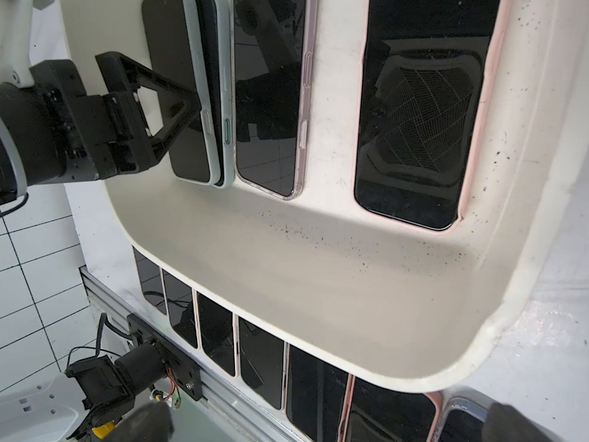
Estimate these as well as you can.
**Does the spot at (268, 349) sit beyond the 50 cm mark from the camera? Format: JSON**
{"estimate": false}

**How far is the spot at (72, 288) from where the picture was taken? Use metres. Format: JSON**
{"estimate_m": 0.749}

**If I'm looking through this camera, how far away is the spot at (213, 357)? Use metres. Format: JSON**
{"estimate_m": 0.456}

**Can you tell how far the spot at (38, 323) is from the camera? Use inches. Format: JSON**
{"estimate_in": 28.2}

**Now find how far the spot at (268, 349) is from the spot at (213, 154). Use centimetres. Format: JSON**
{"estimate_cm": 20.0}

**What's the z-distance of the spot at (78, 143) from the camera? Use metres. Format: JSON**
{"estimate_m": 0.212}

